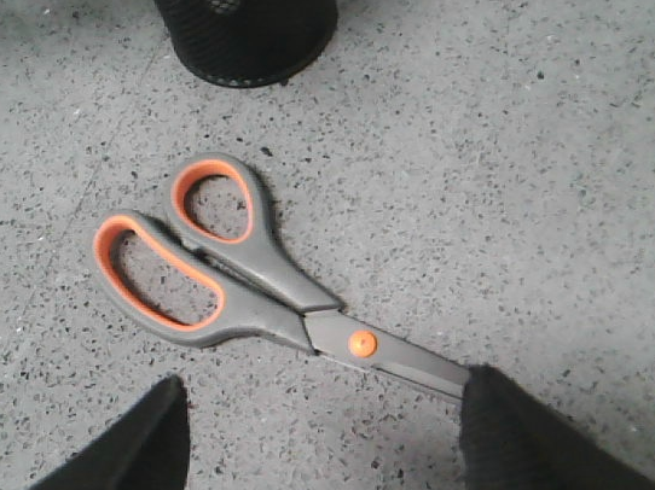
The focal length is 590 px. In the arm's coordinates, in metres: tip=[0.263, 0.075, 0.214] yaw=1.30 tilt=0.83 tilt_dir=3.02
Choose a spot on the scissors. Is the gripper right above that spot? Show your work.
Scissors: at (278, 303)
Going straight down, the gripper lands at: (379, 473)
Offset right in the picture ≈ -0.034 m
Offset up in the picture ≈ 0.062 m
Picture right, in the arm's axes = (cos(yaw), sin(yaw)) = (cos(1.30), sin(1.30)) = (0.267, 0.964)
Picture up, in the arm's axes = (-sin(yaw), cos(yaw)) = (-0.964, 0.267)
Move = offset right × picture right + offset up × picture up = -0.034 × (0.267, 0.964) + 0.062 × (-0.964, 0.267) = (-0.069, -0.016) m
Goal = tip + move = (0.263, 0.075) + (-0.069, -0.016) = (0.194, 0.059) m
Distance to move = √((-0.069)² + (-0.016)²) = 0.071 m
Lined up (within 0.02 m)? 0.071 ≥ 0.02, so no
